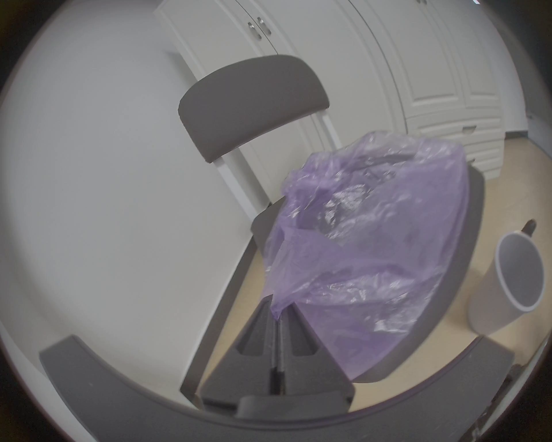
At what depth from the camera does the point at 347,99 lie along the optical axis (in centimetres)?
46.9

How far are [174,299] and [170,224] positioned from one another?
0.311 metres

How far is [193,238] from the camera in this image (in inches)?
25.16

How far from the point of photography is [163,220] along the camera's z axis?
52.9 centimetres

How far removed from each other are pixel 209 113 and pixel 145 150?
1.565 feet

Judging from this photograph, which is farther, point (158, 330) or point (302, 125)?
point (302, 125)

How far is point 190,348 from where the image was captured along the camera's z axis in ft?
1.501

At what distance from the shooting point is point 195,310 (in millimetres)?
547

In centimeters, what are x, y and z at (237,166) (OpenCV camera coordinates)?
(-22.1, -31.5, 80.2)

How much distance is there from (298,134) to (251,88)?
39.3 cm

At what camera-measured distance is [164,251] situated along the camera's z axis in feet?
1.664

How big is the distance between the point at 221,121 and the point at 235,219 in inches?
27.09

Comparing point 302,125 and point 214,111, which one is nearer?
point 214,111

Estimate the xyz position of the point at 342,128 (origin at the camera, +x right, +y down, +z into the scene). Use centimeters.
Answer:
(29.2, -41.0, 55.1)

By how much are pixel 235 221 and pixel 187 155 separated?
47.5 centimetres

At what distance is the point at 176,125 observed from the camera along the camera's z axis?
2.068ft

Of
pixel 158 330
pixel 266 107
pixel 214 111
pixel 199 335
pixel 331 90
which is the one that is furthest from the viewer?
pixel 199 335

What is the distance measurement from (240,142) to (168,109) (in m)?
0.709

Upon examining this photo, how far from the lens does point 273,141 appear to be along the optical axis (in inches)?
26.35

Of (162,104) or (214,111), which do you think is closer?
(214,111)

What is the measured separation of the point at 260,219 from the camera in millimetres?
352

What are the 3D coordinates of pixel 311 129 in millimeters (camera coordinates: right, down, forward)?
(160, -415, 590)

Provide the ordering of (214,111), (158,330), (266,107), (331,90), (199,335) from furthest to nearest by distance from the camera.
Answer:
(199,335) > (331,90) > (158,330) > (266,107) > (214,111)
